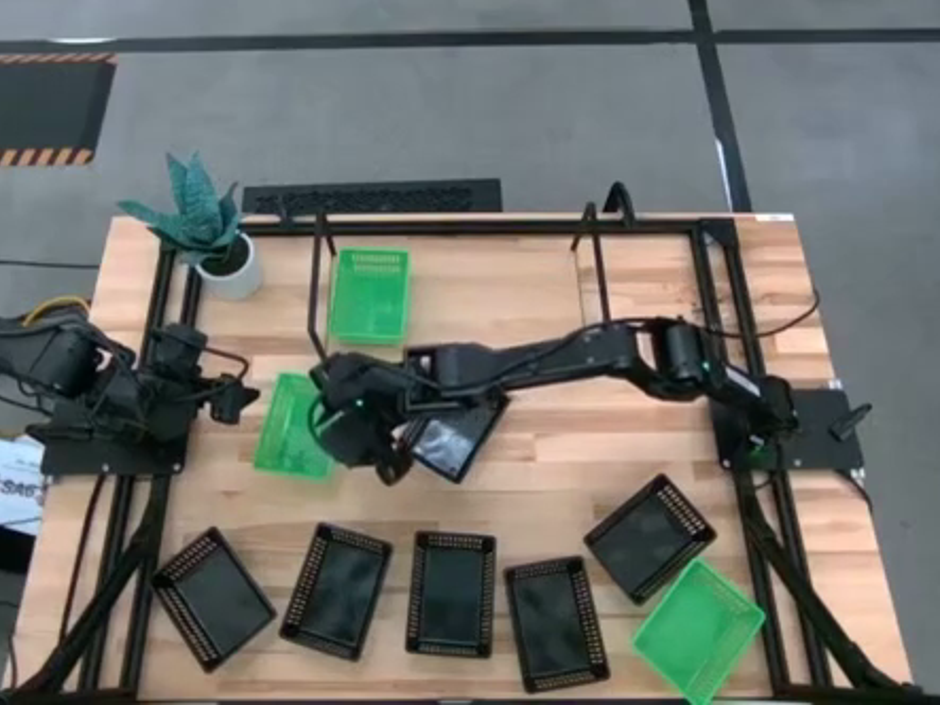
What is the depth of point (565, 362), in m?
0.721
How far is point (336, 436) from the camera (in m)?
0.797
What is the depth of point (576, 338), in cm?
72.7
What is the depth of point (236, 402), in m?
0.804
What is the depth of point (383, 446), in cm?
87.7
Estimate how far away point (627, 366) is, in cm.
70.6
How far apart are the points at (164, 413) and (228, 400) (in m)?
0.092
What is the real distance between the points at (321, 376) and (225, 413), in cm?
12.0
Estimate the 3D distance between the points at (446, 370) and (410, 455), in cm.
19.0
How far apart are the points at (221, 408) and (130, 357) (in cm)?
12.0
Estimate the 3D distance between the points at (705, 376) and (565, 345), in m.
0.153
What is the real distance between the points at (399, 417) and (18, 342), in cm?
42.5
